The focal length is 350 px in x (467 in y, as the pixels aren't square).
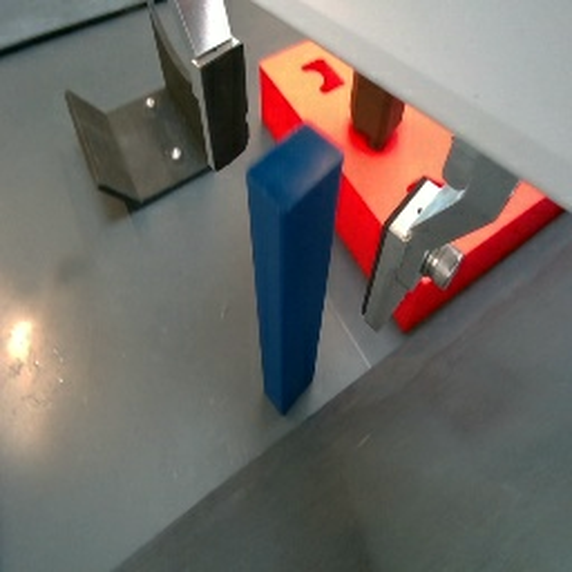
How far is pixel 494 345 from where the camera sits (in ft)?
0.654

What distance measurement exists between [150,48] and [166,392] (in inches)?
14.19

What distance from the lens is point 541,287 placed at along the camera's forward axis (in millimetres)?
225

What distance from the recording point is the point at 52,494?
0.219m

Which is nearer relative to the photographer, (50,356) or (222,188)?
(50,356)

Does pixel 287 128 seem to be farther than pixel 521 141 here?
Yes

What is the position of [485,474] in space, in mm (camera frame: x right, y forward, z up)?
(81, 135, -56)

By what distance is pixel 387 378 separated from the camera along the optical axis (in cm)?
22.2

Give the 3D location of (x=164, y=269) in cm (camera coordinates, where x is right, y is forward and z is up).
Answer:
(-9.7, 29.4, 1.1)

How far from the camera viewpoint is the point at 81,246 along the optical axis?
0.306m

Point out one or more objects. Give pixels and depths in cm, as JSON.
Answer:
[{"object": "short brown block", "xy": [378, 112], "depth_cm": 25.6}]

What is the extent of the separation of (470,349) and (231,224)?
203 millimetres

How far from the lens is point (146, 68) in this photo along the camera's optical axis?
16.79 inches

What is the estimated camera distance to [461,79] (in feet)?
0.217

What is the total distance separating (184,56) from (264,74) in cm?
15.9

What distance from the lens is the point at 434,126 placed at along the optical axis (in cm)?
29.1

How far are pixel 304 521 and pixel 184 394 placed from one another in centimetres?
12.1
